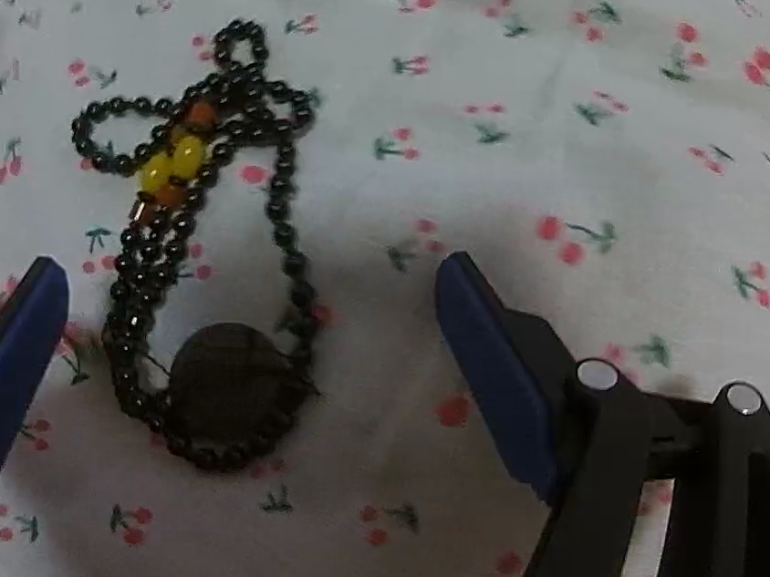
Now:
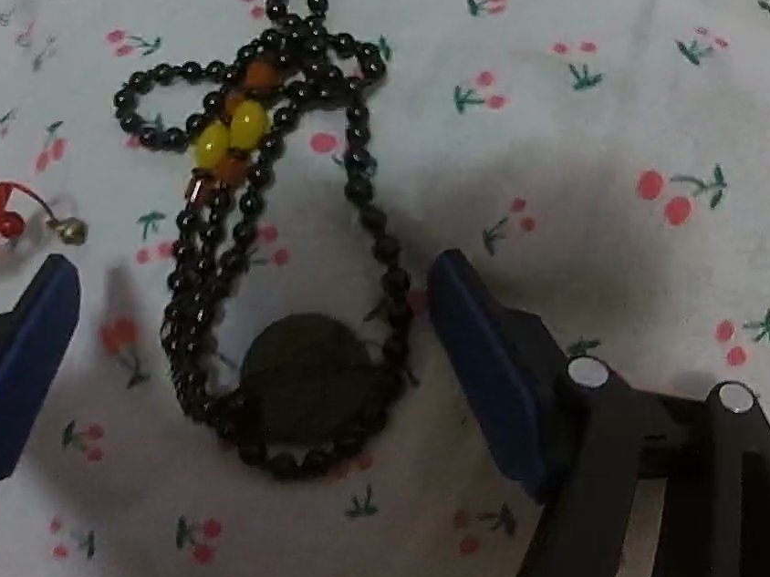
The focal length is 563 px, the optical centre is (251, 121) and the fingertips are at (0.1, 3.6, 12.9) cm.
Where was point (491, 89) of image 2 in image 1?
[407, 142]
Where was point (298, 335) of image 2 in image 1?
[221, 342]
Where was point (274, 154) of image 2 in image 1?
[208, 182]
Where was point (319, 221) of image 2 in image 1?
[241, 241]
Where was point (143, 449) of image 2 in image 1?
[83, 441]
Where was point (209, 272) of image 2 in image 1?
[145, 283]
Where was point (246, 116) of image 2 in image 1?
[188, 148]
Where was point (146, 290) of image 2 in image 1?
[91, 297]
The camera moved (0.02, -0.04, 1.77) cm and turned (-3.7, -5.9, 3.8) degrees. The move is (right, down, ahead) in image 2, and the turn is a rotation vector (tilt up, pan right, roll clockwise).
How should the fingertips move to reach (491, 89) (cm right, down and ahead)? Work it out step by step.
In image 1: (407, 142)
Lens distortion: too large to triangulate
Estimated depth ≈ 11.9 cm
Right of the camera ≈ 5.4 cm
Down from the camera ≈ -0.7 cm
Offset = (right, down, depth) - fingertips = (5.4, -0.7, 11.9) - (0.1, 3.6, 12.9) = (5.3, -4.3, -1.0) cm
Would the fingertips close on that exact spot? no
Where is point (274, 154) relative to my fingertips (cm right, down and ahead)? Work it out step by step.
In image 1: (208, 182)
Lens distortion: small
With the camera's turn undone = (208, 182) rotated by (3.7, 5.9, -3.8) degrees = (269, 146)
Disparity in y = 146 - 154 = -8 px, too small to triangulate
Estimated depth ≈ 13.5 cm
Right of the camera = (x - centre x) · depth / focal length = (274 - 251) · 13.5 / 563 = 0.6 cm
Down from the camera = (y - centre y) · depth / focal length = (154 - 121) · 13.5 / 563 = 0.8 cm
Offset = (right, down, depth) - fingertips = (0.6, 0.8, 13.5) - (0.1, 3.6, 12.9) = (0.5, -2.8, 0.6) cm
Would the fingertips close on that exact spot? no
